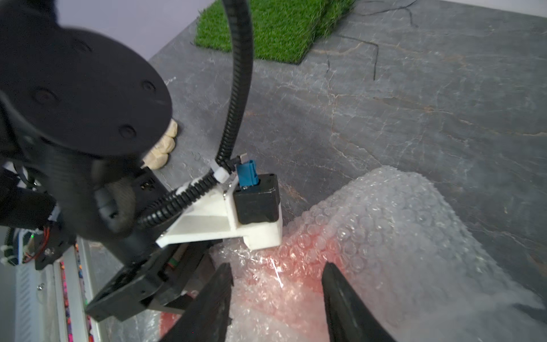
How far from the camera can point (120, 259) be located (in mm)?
143

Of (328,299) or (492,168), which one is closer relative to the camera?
(328,299)

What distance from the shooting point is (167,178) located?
33.5 cm

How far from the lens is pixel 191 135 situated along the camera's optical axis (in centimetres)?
36.2

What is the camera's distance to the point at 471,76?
252mm

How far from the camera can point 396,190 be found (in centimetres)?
14.8

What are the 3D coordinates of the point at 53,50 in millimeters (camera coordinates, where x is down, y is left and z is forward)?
(-43, 85, 74)

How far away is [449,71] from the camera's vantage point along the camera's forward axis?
10.40 inches

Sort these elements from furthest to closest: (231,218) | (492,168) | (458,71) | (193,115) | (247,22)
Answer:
(193,115)
(458,71)
(492,168)
(231,218)
(247,22)

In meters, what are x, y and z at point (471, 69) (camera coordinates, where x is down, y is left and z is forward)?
(-0.129, -0.269, 0.256)

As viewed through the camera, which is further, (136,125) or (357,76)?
(357,76)

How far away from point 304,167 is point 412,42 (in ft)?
0.86

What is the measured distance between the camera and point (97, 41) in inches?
3.33

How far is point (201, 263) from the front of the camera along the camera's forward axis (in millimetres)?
154

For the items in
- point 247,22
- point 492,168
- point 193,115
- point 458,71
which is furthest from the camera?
point 193,115

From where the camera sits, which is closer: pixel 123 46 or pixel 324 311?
pixel 123 46

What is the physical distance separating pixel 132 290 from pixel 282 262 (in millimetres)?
100

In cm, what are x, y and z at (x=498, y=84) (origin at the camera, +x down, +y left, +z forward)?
(-10.2, -28.5, 23.9)

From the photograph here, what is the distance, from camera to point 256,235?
0.14 m

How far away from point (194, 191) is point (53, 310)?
37.4cm

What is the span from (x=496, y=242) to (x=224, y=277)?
254mm

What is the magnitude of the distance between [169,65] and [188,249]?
50.6 cm

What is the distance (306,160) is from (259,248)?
15.7 centimetres
